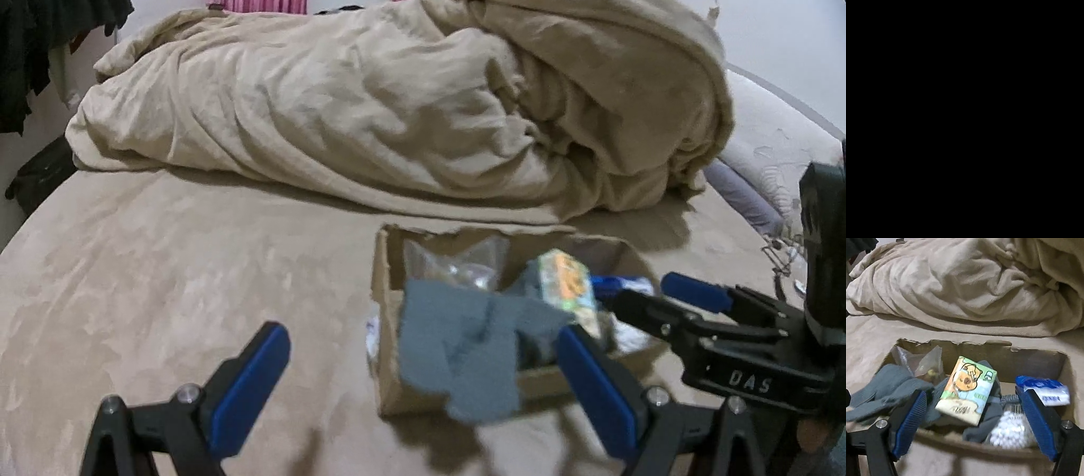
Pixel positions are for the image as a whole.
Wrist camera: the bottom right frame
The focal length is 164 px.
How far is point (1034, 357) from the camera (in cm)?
19.9
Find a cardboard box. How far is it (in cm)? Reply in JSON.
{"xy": [1040, 357], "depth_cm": 19.7}
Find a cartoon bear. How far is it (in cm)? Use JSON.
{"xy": [967, 392], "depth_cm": 16.1}
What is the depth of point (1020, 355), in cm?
20.4
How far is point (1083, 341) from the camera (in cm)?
28.1
